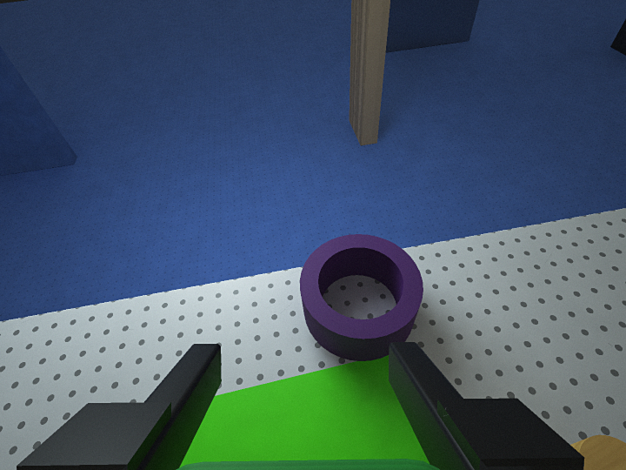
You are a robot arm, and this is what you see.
Between the spot at pixel [387, 319] and the spot at pixel [119, 197], what's closest to the camera? Answer: spot at pixel [387, 319]
Which one's nearer, the spot at pixel [422, 310] or the spot at pixel [546, 230]? Answer: spot at pixel [422, 310]
I'd like the distance from the camera to the spot at pixel [356, 42]. [feet] Just the number. Answer: 4.6
